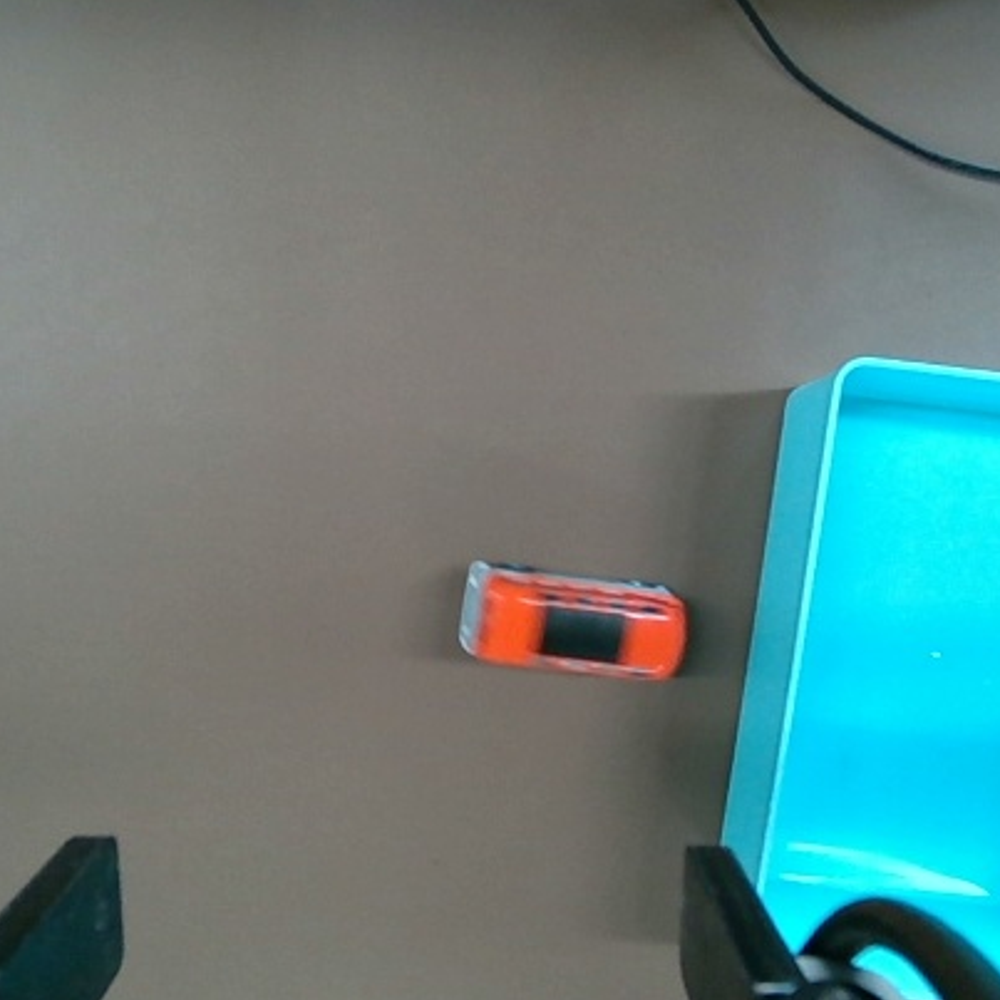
Prompt: Is the box near column 765, row 686 beyond where the jaws end up after a 10 cm advance along their pointing direction?
A: Yes
B: No
Response: A

Prompt: Find: distance between gripper tips and the bus near column 576, row 629.
A: 58.4 cm
B: 95.3 cm
C: 21.9 cm
D: 35.7 cm
Response: D

Prompt: Camera view: the box near column 765, row 686 left or right of the gripper?
A: left
B: right
Response: B

